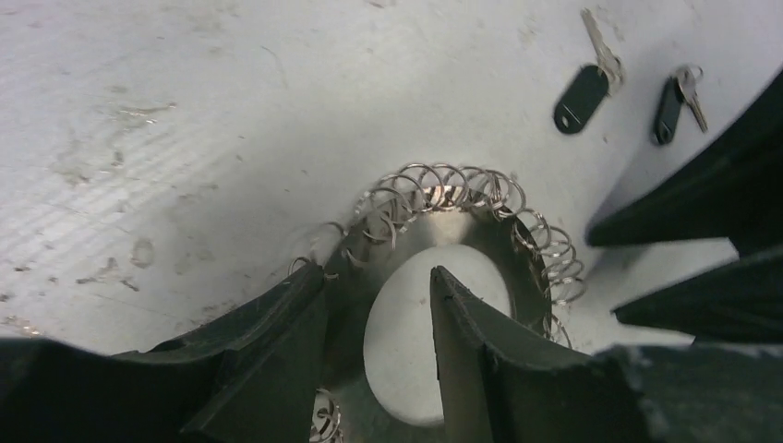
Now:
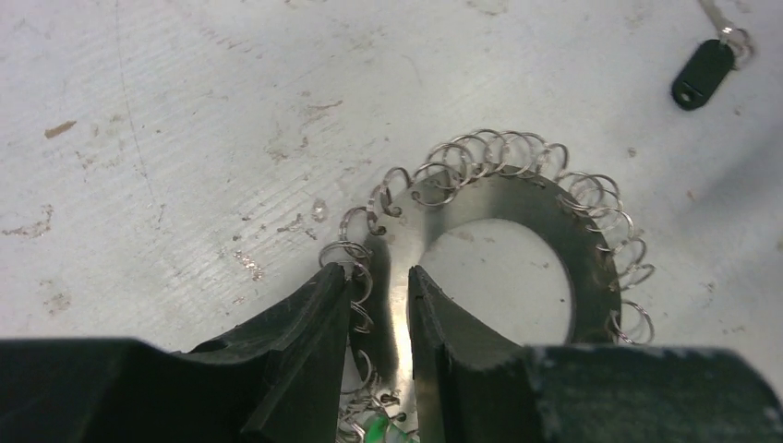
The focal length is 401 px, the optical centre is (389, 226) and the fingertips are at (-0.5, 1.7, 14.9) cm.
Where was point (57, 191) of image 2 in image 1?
out of view
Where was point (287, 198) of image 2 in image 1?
[92, 237]
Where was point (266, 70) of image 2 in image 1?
[49, 47]
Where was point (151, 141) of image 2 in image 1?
out of view
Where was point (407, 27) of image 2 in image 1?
[270, 9]
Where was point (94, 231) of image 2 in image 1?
out of view
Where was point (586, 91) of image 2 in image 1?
[475, 108]
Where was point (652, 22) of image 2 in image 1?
[542, 38]
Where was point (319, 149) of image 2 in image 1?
[140, 168]
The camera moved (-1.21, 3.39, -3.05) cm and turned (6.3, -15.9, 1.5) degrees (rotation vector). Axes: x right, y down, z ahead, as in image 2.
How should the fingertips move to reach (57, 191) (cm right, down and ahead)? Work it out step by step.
Match in image 1: out of view, so can't triangulate
Depth ≈ 16.3 cm
Right of the camera ≈ -13.7 cm
Down from the camera ≈ -1.4 cm
From the fingertips = (right, down, depth) - fingertips = (-13.7, -1.4, 16.3) - (-0.5, 1.7, 14.9) = (-13.2, -3.1, 1.4) cm
Between the fingers? no
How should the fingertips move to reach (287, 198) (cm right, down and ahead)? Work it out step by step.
Match in image 1: (92, 237)
Lens distortion: small
Without the rotation = (92, 237) rotated by (-6.3, 15.9, -1.5) degrees = (237, 282)
Shift in y = 282 - 198 = 84 px
Pixels from centre = 282 - 226 = 56 px
Depth = (focal length · move down - pixels from centre · move ahead) / shift = (401 · 3.39 - 56 · (-3.05)) / 84 = (1359.39 - (-170.8)) / 84 = 1530.19 / 84 = 18.2 cm
Right of the camera = (x - centre x) · depth / focal length = (287 - 389) · 18.2 / 401 = -4.6 cm
Down from the camera = (y - centre y) · depth / focal length = (198 - 226) · 18.2 / 401 = -1.3 cm
From the fingertips = (right, down, depth) - fingertips = (-4.6, -1.3, 18.2) - (-0.5, 1.7, 14.9) = (-4.1, -3.0, 3.3) cm
Between the fingers? no
